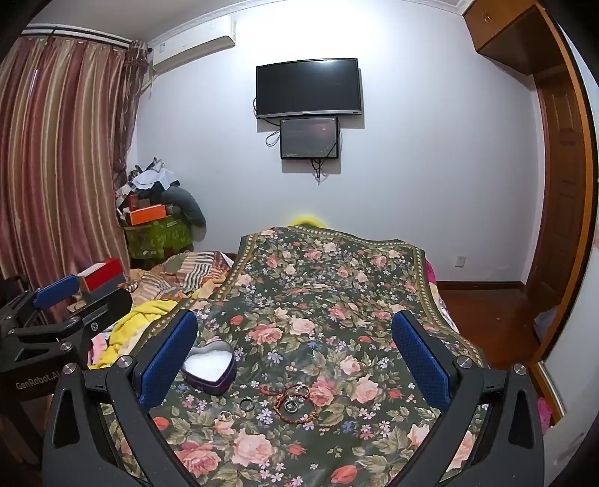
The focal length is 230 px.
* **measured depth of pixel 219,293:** 0.699 m
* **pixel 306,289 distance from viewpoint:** 0.671 m
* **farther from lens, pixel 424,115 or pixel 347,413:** pixel 424,115
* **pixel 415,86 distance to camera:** 1.171 m
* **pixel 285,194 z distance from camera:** 1.667 m
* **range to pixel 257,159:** 1.620 m
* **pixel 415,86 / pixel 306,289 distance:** 1.599 m
